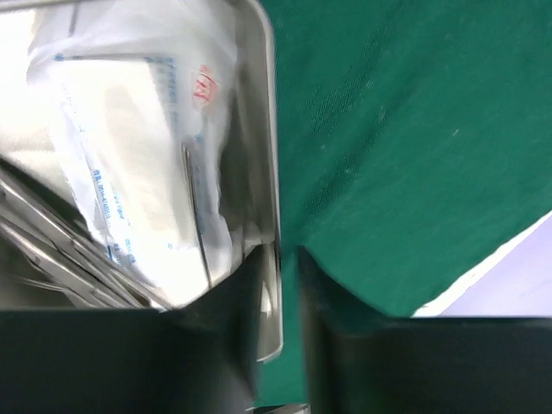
Tell me the sideways offset of the white packet at (129, 147) relative to the end effector. Give it in centimeters. left 4.7 centimeters
How far back from the lens is the white packet at (129, 147) in centimeters? about 10.7 centimeters
